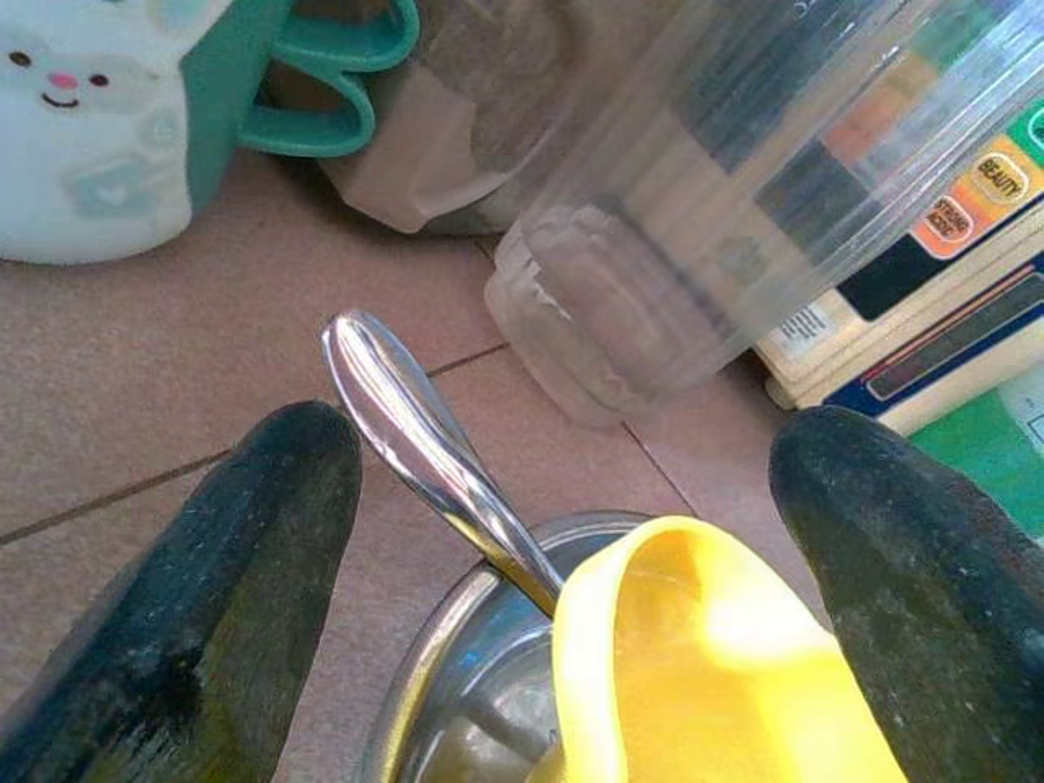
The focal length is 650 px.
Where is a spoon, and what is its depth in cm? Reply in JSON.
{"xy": [433, 459], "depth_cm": 11.9}
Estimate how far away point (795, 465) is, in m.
0.091
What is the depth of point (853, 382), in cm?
27.3
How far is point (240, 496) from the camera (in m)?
0.070
